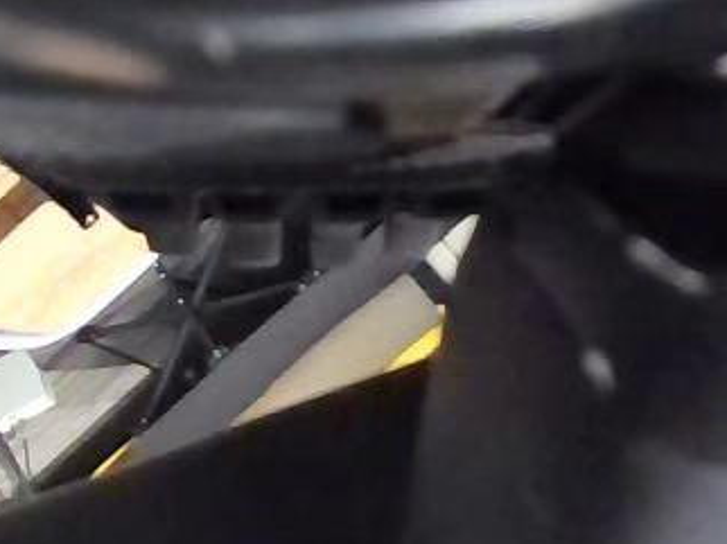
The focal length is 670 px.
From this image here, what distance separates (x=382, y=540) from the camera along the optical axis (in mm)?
90

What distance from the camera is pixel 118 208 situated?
0.306 feet

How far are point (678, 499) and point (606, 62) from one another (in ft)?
0.101

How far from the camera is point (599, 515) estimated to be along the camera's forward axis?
0.167ft

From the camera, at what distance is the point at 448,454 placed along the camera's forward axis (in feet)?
0.222

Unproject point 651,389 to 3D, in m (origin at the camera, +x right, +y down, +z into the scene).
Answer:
(0.019, 0.008, 0.046)

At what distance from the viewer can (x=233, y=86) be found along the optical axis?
0.166 feet

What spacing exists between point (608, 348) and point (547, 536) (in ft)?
0.058

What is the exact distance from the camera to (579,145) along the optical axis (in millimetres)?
57

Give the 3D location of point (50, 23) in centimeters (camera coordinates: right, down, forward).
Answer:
(-2.1, -1.6, 4.4)

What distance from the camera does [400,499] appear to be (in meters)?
0.094

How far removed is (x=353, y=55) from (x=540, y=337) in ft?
0.088

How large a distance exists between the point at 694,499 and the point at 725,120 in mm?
27

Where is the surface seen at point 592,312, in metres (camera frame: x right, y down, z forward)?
(0.016, 0.003, 0.049)

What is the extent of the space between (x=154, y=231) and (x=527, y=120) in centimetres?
6.3

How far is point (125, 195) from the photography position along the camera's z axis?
86 millimetres

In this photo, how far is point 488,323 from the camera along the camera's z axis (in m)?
0.061
